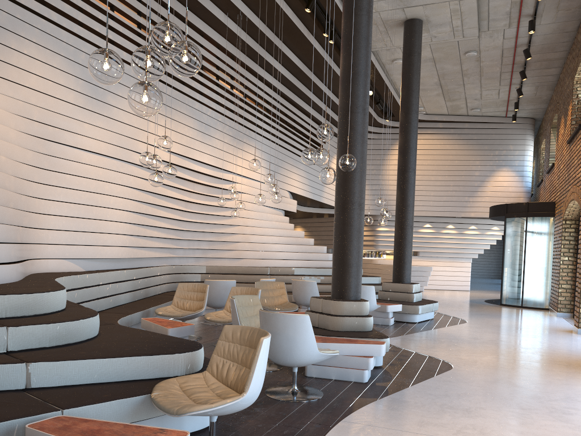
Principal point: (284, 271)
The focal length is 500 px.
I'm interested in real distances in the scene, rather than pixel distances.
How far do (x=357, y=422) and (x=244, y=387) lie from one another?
4.11ft

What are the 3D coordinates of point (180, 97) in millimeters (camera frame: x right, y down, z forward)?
(-1790, -2981, 8563)

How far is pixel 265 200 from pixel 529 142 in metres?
13.7

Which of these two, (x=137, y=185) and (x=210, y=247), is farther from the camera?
(x=210, y=247)

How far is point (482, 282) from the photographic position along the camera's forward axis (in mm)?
26410

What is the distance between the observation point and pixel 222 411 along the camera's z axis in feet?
9.43

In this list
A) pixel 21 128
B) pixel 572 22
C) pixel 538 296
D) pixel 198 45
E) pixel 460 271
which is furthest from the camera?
pixel 460 271

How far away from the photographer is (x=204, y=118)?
9312mm

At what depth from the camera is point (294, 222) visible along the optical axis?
868 inches

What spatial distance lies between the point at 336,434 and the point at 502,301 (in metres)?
11.6

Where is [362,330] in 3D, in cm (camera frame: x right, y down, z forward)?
(92, 69, 594)

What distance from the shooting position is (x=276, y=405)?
13.6 ft

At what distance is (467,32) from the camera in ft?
34.6

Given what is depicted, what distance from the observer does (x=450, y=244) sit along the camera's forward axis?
1887 cm

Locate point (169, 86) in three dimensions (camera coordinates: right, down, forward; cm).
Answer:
(-194, -312, 841)

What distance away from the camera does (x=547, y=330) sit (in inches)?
359

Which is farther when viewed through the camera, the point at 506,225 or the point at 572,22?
the point at 506,225

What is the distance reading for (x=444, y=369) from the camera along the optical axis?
18.8 feet

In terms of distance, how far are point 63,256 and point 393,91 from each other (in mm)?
11369

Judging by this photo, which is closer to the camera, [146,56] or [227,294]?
[146,56]

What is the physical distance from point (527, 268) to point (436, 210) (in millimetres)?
5192

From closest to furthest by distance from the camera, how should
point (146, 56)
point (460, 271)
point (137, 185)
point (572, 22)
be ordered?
point (146, 56) → point (137, 185) → point (572, 22) → point (460, 271)

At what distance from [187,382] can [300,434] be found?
887mm
